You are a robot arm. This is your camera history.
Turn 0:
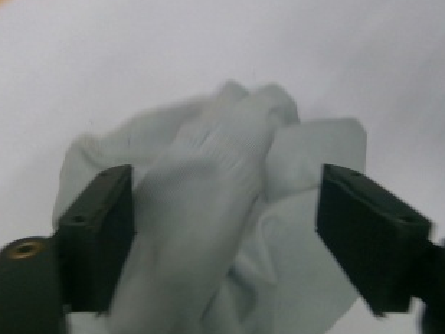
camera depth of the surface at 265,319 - 0.184 m
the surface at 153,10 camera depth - 0.283 m
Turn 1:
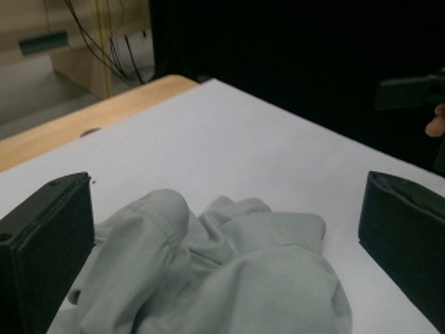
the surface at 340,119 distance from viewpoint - 0.808 m
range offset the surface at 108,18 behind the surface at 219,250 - 1.099 m
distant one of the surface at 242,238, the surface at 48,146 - the surface at 48,146
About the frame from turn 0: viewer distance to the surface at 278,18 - 0.295 m
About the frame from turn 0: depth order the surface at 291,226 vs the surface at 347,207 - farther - the surface at 291,226
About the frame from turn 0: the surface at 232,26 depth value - 0.286 m
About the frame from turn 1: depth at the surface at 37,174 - 0.350 m
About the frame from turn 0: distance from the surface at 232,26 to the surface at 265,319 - 0.240 m
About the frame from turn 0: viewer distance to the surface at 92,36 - 0.268 m
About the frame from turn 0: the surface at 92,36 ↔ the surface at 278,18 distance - 0.171 m
